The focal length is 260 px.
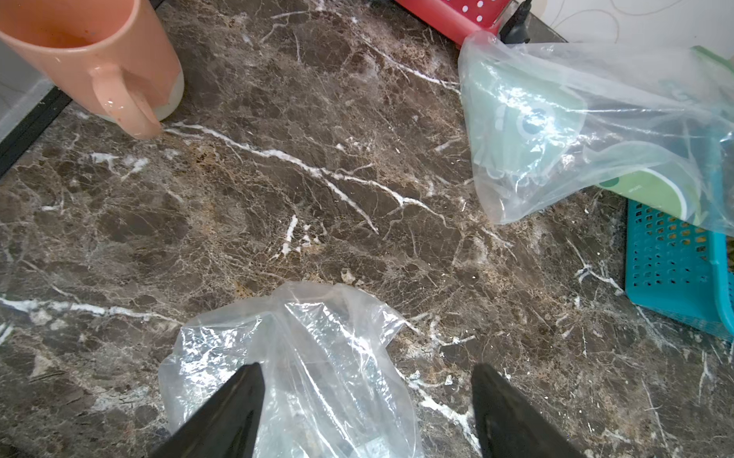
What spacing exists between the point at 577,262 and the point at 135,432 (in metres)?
0.51

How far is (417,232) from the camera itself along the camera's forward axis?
302 millimetres

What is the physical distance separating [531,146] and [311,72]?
0.26 meters

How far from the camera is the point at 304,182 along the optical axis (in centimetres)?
27.9

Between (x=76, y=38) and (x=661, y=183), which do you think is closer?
(x=76, y=38)

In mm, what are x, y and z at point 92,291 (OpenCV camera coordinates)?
(-232, 49, 218)

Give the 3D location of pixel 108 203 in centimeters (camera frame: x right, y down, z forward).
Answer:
(-23.1, -2.2, 23.1)

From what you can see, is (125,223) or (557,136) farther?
(557,136)

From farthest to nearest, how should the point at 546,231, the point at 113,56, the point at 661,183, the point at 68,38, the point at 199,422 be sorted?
1. the point at 546,231
2. the point at 661,183
3. the point at 68,38
4. the point at 113,56
5. the point at 199,422

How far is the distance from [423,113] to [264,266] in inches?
10.03

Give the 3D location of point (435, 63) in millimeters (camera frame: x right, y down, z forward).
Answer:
(90, -207, 352)

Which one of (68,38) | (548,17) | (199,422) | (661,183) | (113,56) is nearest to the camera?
(199,422)

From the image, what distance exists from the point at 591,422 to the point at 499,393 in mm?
377

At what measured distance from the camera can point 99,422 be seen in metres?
0.20

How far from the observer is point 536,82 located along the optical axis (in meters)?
0.30

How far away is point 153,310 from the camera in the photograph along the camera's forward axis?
0.23 meters

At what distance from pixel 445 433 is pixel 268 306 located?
0.22 meters

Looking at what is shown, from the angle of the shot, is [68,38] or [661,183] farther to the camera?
[661,183]

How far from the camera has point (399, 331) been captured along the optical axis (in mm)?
277

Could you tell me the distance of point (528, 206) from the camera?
276 millimetres

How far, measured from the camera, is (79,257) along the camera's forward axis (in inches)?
8.64

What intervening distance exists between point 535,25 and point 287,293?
0.52 metres

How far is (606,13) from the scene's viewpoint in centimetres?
41.6
